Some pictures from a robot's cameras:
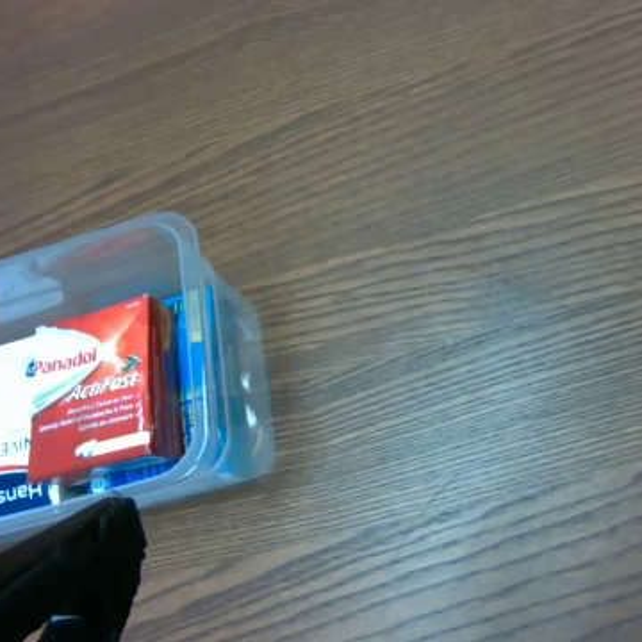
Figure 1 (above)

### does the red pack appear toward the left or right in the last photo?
left

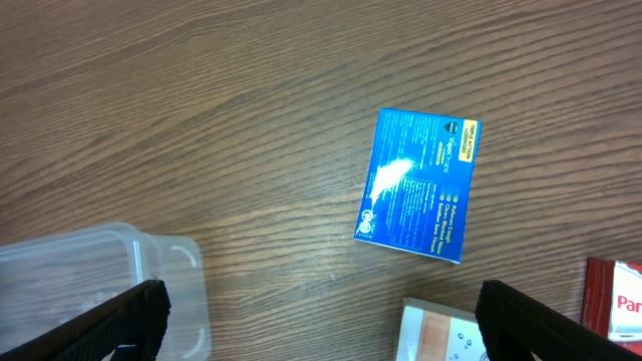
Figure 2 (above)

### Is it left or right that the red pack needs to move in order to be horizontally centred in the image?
left

